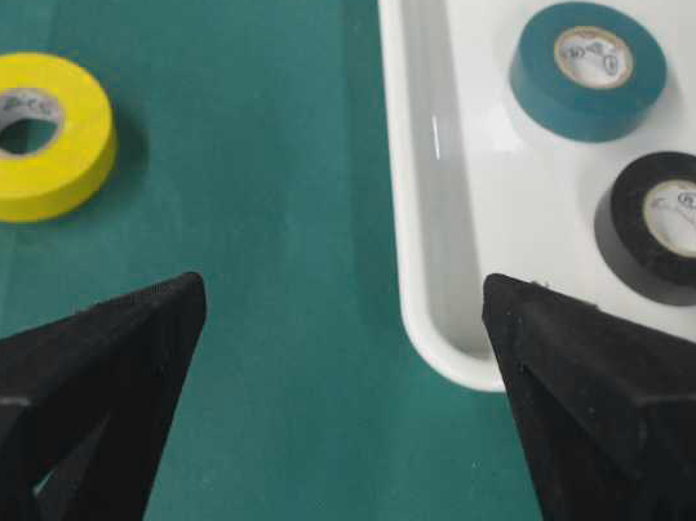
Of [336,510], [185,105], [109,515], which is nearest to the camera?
[109,515]

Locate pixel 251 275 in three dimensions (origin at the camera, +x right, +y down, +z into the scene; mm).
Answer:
(-39, 6, 336)

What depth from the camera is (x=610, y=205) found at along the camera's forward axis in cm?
35.1

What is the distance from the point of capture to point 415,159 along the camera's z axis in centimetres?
32.3

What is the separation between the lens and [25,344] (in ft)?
0.359

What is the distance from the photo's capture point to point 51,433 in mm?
94

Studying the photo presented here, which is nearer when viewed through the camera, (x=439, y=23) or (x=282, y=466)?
(x=282, y=466)

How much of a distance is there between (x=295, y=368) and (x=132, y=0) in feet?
0.665

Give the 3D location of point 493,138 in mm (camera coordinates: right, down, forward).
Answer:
(67, -56, 384)

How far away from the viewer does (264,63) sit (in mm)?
391

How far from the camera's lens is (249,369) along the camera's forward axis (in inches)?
12.47

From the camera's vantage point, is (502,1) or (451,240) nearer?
(451,240)

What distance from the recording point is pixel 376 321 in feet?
1.086

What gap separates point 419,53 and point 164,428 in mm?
294

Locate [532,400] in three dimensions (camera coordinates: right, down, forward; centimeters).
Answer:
(2.9, 2.2, 13.0)

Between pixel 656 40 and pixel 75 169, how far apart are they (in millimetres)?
270

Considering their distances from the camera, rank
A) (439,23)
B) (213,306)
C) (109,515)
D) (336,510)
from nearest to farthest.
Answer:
1. (109,515)
2. (336,510)
3. (213,306)
4. (439,23)

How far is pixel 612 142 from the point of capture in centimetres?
38.9

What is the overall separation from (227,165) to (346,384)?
111 mm

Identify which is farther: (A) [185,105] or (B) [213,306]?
(A) [185,105]

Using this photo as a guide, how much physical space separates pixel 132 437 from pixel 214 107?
268 millimetres

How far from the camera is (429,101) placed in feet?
1.280

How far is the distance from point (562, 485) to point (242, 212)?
249 millimetres
